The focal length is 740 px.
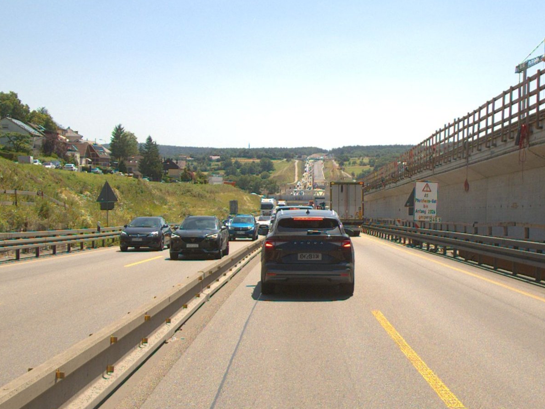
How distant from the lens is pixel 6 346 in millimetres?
8831

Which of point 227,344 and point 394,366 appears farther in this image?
point 227,344

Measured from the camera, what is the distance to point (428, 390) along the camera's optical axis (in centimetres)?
647

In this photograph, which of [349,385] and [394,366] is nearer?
[349,385]

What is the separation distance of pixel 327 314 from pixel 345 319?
75cm

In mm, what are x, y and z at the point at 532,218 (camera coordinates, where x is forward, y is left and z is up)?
(29380, -10544, -533)

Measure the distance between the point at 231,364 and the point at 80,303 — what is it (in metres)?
6.06

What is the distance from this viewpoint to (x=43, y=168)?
7284 cm

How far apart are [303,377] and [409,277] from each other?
1132 centimetres

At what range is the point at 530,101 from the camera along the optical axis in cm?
2641

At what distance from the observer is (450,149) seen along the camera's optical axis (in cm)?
4152

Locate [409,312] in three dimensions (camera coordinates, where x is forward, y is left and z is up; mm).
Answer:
(11579, -2174, -1627)

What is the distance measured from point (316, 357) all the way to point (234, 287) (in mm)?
7765

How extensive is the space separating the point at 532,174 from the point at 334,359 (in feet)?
78.5

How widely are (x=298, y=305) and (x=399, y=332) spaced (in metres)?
3.14

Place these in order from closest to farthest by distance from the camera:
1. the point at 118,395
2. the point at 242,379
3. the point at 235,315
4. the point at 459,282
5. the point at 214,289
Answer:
the point at 118,395, the point at 242,379, the point at 235,315, the point at 214,289, the point at 459,282

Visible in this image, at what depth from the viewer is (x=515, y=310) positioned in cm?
1187

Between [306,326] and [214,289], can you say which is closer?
[306,326]

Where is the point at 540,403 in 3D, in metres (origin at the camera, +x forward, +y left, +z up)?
(6.09, -2.26, -1.60)

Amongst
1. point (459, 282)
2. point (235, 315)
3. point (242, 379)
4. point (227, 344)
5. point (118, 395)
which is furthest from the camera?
point (459, 282)

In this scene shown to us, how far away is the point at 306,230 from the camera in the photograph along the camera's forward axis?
13.4m

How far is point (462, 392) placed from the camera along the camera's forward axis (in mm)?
6423

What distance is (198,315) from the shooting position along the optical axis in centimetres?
1132
